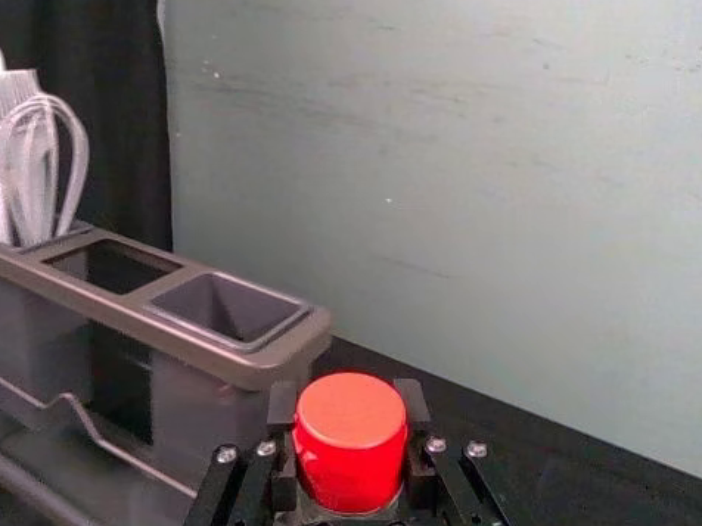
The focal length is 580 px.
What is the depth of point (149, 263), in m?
0.322
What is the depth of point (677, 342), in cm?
66.9
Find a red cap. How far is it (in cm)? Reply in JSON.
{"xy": [351, 435], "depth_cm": 12.9}
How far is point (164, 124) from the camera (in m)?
0.998
